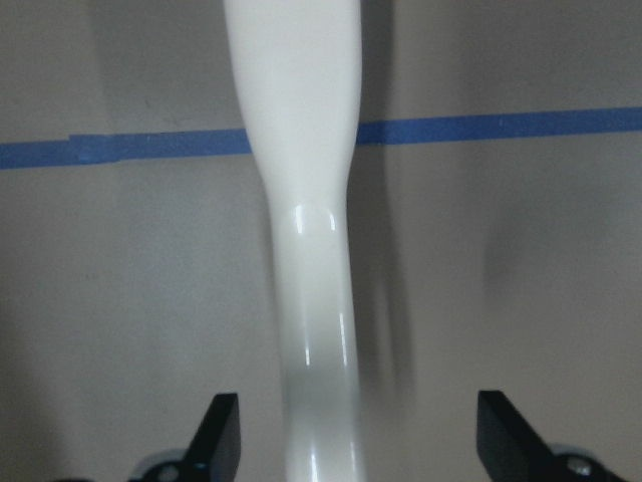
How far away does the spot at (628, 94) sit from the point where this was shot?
Looks like 19.5 cm.
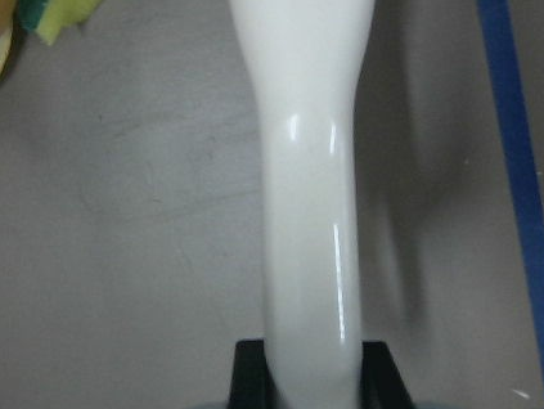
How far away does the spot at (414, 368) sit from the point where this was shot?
Looks like 24.0 cm.
